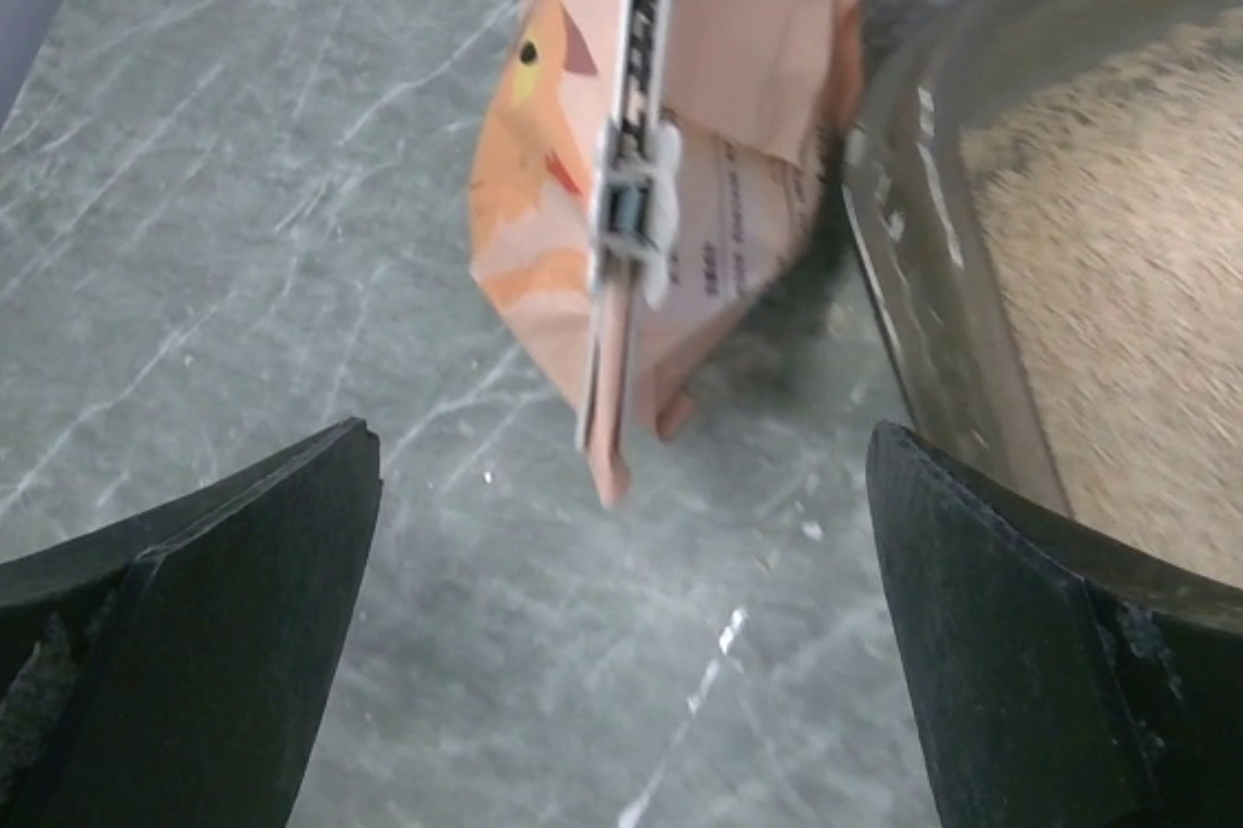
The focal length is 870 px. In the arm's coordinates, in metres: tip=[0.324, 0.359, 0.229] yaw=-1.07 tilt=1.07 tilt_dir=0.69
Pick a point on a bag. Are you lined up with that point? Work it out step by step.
Bag: pixel (595, 232)
Spot straight below the gripper: (813, 460)
Gap right in the image ~ -0.030 m
Gap up in the image ~ 0.055 m
Image right, in the arm's axes = (cos(yaw), sin(yaw)) = (cos(-1.07), sin(-1.07)) = (0.480, -0.877)
Image up, in the arm's axes = (-sin(yaw), cos(yaw)) = (0.877, 0.480)
Move = gap right * image right + gap up * image up = -0.030 * (0.480, -0.877) + 0.055 * (0.877, 0.480) = (0.034, 0.053) m
Goal = tip + move = (0.324, 0.359) + (0.034, 0.053) = (0.358, 0.412) m
Length of the move = sqrt(0.034**2 + 0.053**2) = 0.063 m
Lined up (within 0.02 m)? 0.063 >= 0.02, so no
